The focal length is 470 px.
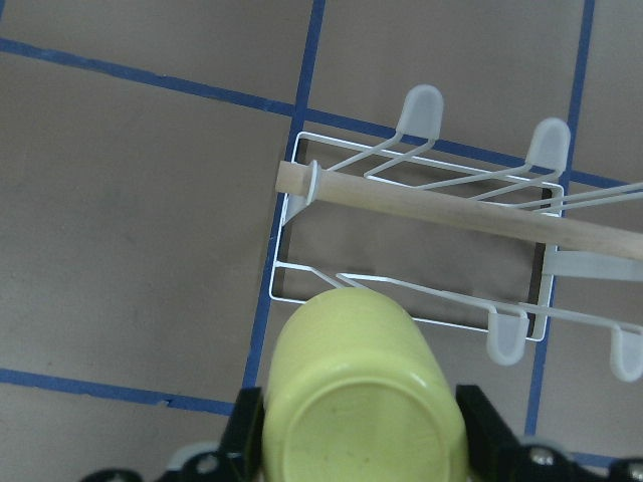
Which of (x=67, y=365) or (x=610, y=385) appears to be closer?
(x=67, y=365)

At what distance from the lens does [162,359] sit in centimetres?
35.3

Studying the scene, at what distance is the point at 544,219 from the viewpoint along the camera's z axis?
213 millimetres

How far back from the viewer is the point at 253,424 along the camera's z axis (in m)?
0.131

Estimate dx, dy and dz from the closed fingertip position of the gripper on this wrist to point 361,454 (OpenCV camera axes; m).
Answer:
(-0.001, 0.003, -0.027)

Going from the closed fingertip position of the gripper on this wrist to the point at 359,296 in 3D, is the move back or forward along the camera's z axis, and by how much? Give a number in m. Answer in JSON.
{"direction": "forward", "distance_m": 0.027}

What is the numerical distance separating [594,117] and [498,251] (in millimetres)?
150

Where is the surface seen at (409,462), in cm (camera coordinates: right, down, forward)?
(2.5, 6.3, 13.4)

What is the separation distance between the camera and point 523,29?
1.327ft

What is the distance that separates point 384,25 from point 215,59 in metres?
0.141

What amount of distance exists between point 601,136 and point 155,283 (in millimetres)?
397

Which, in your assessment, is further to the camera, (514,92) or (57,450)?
(514,92)

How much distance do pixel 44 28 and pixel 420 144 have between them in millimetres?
303

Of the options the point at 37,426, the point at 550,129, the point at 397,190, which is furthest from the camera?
the point at 37,426

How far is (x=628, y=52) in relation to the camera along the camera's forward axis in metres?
0.418

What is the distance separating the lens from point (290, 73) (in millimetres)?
374

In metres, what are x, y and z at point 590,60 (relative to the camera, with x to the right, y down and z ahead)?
(0.236, -0.160, 0.412)

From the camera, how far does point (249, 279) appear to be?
364 mm

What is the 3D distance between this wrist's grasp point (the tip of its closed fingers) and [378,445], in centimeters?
2.7

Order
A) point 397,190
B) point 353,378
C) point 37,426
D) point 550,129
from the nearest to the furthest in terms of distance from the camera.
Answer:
point 353,378, point 397,190, point 550,129, point 37,426

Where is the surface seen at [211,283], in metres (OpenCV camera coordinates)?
(-0.086, 0.033, 0.360)

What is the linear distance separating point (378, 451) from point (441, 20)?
1.209 ft

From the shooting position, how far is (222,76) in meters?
0.367

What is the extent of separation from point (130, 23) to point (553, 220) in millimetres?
332

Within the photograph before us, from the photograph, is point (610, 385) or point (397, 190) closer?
point (397, 190)

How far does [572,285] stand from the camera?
40.0 cm

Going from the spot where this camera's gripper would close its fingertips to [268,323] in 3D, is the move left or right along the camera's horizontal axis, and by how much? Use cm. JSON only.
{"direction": "left", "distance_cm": 5.5}
